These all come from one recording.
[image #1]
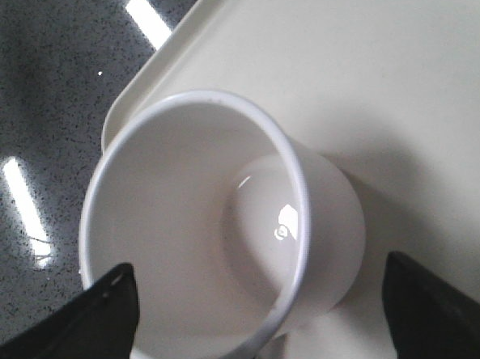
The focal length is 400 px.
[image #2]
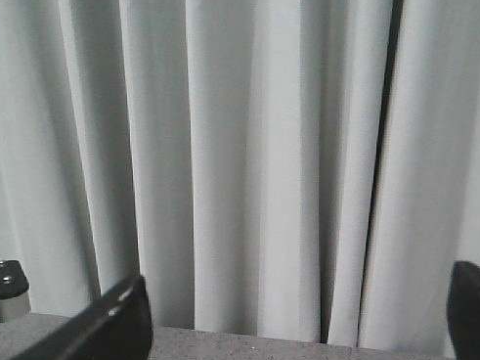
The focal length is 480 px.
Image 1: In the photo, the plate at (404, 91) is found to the right of the gripper.
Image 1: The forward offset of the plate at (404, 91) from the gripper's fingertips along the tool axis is four inches.
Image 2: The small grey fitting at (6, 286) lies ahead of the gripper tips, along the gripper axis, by nine inches.
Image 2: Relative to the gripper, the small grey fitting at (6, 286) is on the left.
